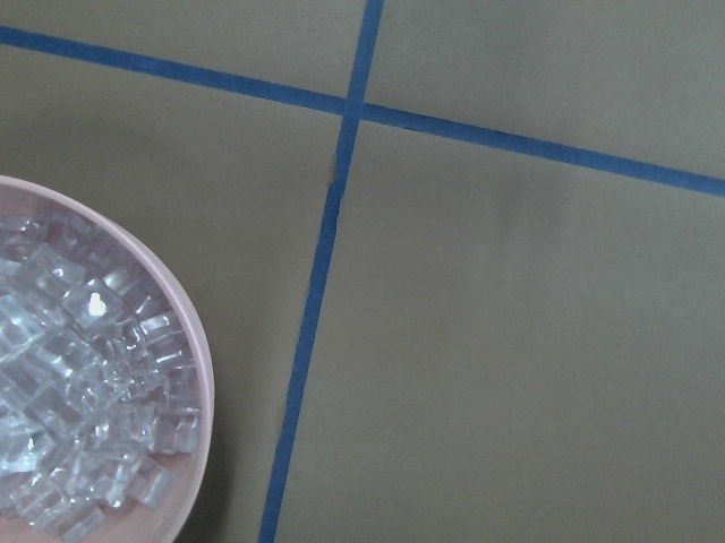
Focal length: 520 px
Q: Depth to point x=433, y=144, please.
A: 12.3 inches
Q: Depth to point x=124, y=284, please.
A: 10.2 inches
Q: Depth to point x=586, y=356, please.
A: 12.7 inches
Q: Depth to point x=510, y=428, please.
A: 12.8 inches
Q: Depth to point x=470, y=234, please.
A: 12.5 inches
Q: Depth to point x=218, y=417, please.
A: 12.7 inches
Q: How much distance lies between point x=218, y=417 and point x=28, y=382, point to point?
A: 4.1 inches
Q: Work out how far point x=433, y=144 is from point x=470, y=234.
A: 2.3 inches
